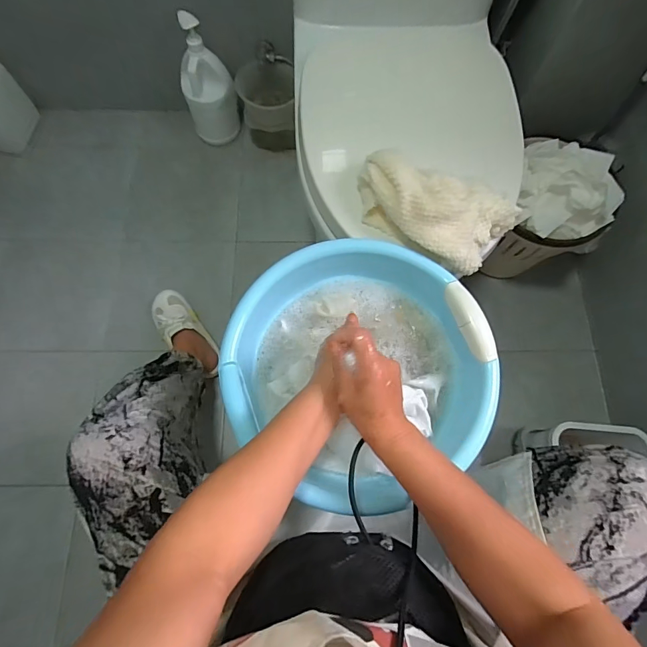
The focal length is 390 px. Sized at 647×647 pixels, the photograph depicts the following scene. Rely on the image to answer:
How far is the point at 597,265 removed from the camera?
0.96 m

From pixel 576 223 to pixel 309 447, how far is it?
734 millimetres

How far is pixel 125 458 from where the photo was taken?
0.49 metres

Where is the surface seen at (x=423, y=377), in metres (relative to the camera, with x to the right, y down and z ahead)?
(0.144, 0.078, 0.564)

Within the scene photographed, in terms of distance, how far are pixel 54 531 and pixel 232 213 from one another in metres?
0.86

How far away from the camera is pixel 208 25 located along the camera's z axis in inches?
36.55

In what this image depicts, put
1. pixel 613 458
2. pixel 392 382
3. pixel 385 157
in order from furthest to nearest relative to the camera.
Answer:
pixel 385 157
pixel 613 458
pixel 392 382

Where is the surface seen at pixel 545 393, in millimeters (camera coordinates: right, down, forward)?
(558, 176, 984)

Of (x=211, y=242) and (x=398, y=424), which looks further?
(x=211, y=242)

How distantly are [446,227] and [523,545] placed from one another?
1.227 feet

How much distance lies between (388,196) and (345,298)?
0.16 m

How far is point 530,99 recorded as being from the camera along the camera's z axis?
866 millimetres

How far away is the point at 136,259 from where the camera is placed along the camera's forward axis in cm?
100.9

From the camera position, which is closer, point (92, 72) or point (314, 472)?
point (314, 472)

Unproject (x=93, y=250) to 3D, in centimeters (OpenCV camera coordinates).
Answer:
(-58.7, -18.6, 100.2)

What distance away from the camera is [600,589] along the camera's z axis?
1.272 feet

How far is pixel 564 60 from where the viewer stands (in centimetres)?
76.5

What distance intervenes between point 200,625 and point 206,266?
0.90m

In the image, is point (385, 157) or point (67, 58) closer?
point (385, 157)

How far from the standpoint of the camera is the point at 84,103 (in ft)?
3.89

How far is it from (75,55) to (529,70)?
1.17 m

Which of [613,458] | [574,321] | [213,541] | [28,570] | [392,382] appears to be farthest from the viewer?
[574,321]

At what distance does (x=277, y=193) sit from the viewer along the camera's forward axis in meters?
1.11
